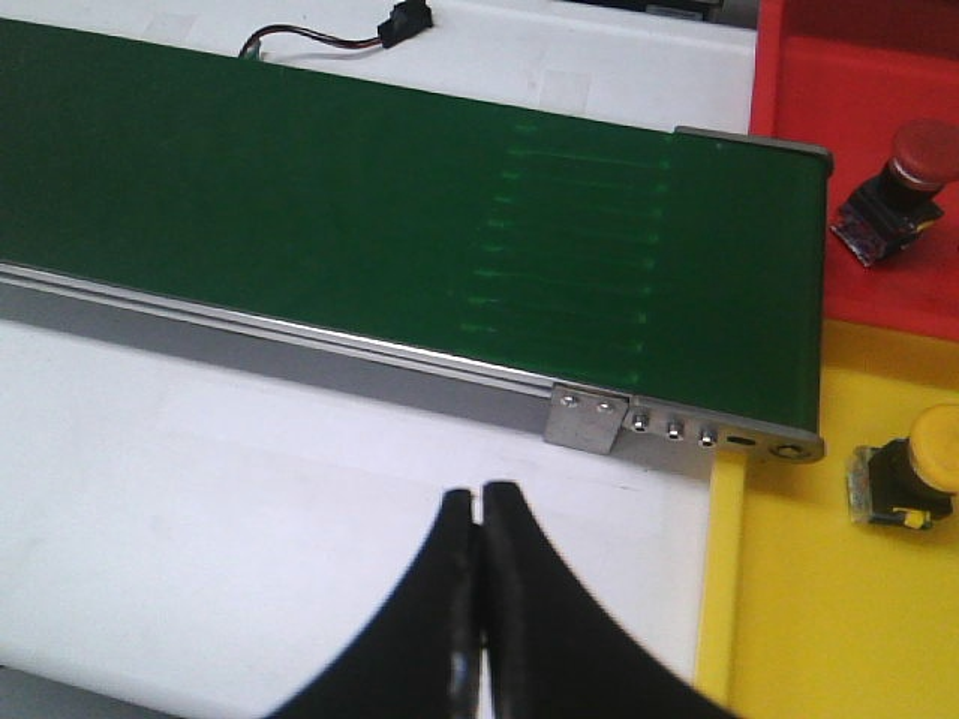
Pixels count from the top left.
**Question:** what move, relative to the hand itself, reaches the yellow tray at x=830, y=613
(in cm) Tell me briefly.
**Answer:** Move 15.7 cm right, 15.8 cm down and 16.6 cm forward.

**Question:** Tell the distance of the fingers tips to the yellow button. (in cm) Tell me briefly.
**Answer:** It's 24.6 cm.

